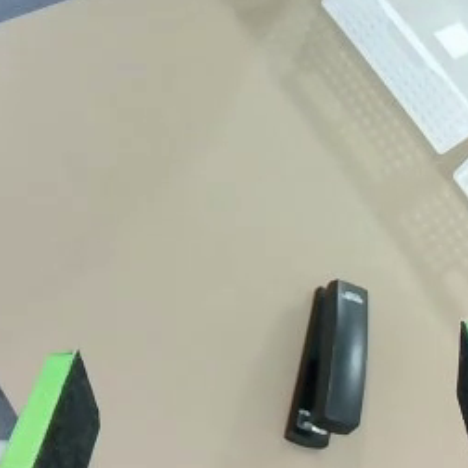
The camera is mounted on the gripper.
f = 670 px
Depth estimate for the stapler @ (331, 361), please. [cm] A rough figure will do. 43 cm
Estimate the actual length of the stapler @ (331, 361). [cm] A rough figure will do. 12 cm
